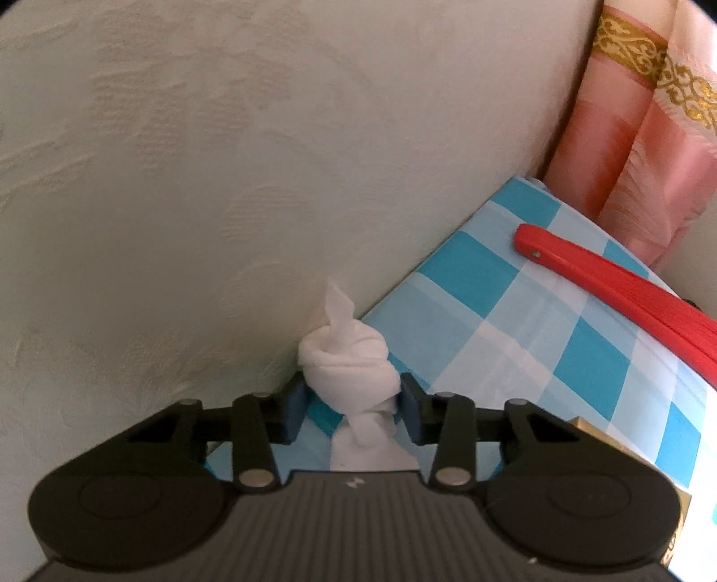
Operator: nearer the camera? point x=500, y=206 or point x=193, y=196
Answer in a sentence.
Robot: Point x=193, y=196 is closer to the camera.
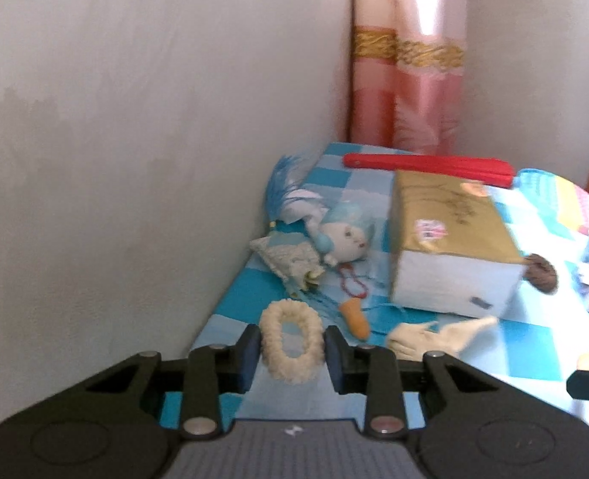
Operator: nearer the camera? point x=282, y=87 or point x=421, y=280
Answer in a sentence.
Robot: Point x=421, y=280 is closer to the camera.
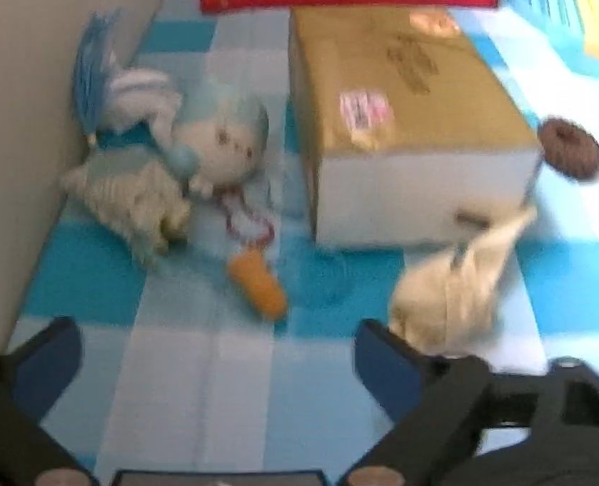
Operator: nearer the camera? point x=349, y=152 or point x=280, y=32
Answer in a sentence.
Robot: Point x=349, y=152 is closer to the camera.
